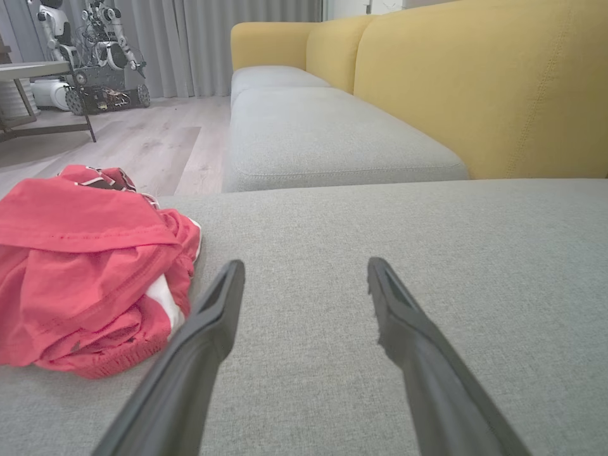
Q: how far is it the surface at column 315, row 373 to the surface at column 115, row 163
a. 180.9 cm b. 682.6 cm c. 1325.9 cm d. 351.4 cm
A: a.
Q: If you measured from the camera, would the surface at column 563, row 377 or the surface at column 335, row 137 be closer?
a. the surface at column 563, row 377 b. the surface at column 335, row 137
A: a.
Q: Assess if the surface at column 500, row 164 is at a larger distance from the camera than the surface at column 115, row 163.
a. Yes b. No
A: b.
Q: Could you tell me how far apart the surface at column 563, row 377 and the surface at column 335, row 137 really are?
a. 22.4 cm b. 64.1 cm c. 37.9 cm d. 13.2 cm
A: b.
